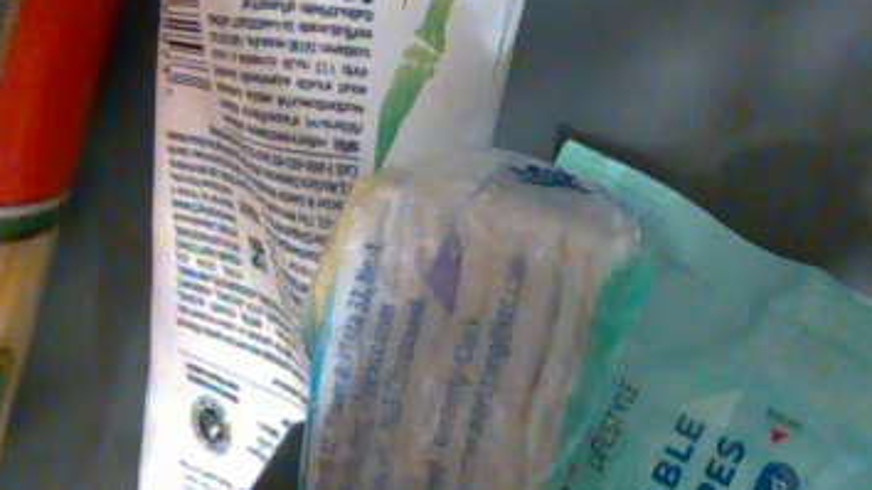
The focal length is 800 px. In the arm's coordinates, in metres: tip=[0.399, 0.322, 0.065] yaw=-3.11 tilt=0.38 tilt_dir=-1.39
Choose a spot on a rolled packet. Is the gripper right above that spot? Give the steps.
Rolled packet: pixel (452, 348)
Spot straight below the gripper: (408, 461)
Error right in the picture ≈ 0.006 m
Error up in the picture ≈ 0.023 m
Picture right, in the arm's axes = (cos(yaw), sin(yaw)) = (cos(-3.11), sin(-3.11)) = (-1.000, -0.032)
Picture up, in the arm's axes = (-sin(yaw), cos(yaw)) = (0.032, -1.000)
Move = error right × picture right + error up × picture up = 0.006 × (-1.000, -0.032) + 0.023 × (0.032, -1.000) = (-0.005, -0.023) m
Target = tip + move = (0.399, 0.322) + (-0.005, -0.023) = (0.394, 0.299) m
Length of the move = √((-0.005)² + (-0.023)²) = 0.024 m
Lined up (within 0.02 m)? 0.024 ≥ 0.02, so no
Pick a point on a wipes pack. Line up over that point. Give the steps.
Wipes pack: pixel (809, 449)
Spot straight below the gripper: (408, 461)
Error right in the picture ≈ 0.049 m
Error up in the picture ≈ -0.001 m
Picture right, in the arm's axes = (cos(yaw), sin(yaw)) = (cos(-3.11), sin(-3.11)) = (-1.000, -0.032)
Picture up, in the arm's axes = (-sin(yaw), cos(yaw)) = (0.032, -1.000)
Move = error right × picture right + error up × picture up = 0.049 × (-1.000, -0.032) + (-0.001) × (0.032, -1.000) = (-0.049, -0.001) m
Target = tip + move = (0.399, 0.322) + (-0.049, -0.001) = (0.350, 0.321) m
Length of the move = √((-0.049)² + (-0.001)²) = 0.049 m
Lined up already (within 0.02 m)? 0.049 ≥ 0.02, so no
